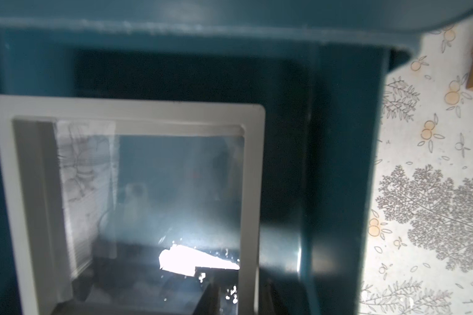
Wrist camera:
Left or right: which way must the jaws travel to line up with the grey brooch box at column 26, row 215?
Easy: left.
How far ahead, along the approach direction, is the grey brooch box at column 26, row 215 from the gripper fingers? Report lengths in mm.
Close to 14 millimeters.
Tell me whether the hand should shift up or down, as the wrist camera sees it, to point at the grey brooch box at column 26, row 215.
Up, as the camera sees it.
